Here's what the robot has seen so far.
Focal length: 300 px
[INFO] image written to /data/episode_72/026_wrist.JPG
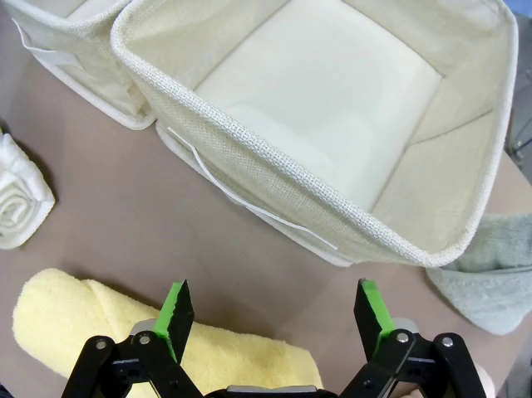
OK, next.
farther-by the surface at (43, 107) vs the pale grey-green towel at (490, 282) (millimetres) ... 64
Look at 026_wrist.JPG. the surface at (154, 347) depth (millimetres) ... 89
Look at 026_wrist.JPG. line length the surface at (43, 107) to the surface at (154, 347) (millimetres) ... 296
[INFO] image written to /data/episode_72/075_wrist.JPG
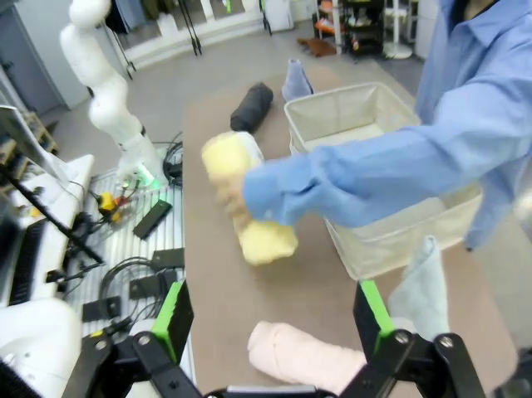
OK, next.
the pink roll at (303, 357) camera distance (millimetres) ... 421
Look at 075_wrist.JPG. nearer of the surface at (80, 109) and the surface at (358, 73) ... surface at (358, 73)
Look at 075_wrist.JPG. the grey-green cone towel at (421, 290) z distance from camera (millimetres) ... 385
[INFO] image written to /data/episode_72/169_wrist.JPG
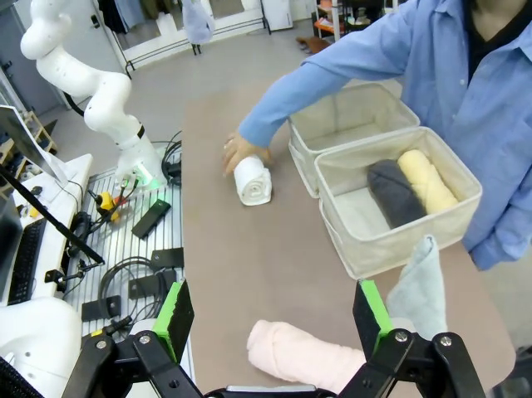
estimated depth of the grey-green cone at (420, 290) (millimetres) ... 387
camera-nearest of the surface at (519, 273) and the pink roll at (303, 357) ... pink roll at (303, 357)
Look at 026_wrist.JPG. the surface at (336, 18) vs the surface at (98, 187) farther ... surface at (336, 18)
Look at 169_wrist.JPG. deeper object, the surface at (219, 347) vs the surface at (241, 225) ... surface at (241, 225)
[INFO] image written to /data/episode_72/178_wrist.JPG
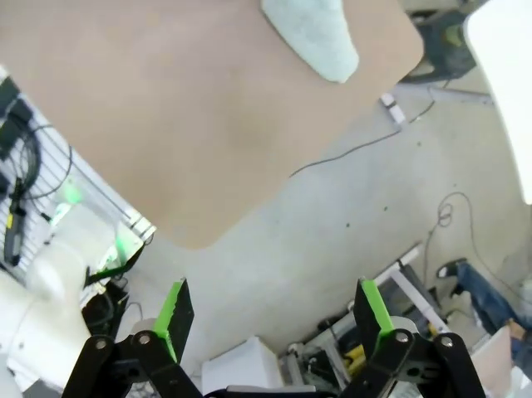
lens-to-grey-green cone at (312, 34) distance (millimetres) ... 361
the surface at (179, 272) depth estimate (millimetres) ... 1606
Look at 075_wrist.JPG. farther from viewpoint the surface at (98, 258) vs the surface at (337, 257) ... surface at (98, 258)
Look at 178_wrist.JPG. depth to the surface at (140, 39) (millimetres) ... 393
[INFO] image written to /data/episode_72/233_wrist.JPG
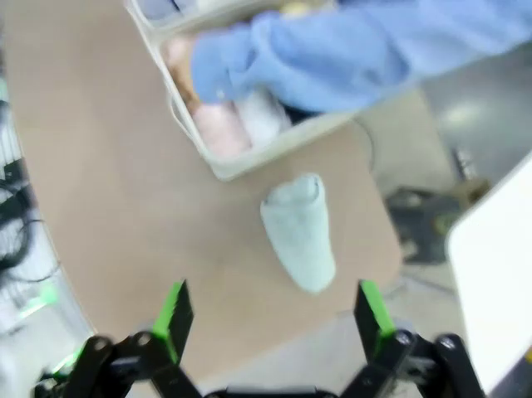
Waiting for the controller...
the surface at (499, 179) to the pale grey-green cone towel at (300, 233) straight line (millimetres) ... 2177
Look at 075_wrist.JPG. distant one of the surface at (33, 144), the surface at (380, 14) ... surface at (380, 14)
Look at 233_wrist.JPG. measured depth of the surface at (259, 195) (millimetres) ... 518
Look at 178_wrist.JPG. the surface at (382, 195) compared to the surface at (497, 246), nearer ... surface at (382, 195)
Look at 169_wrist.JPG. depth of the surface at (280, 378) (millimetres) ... 439
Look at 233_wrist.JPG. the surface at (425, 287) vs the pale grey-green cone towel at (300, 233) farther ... surface at (425, 287)
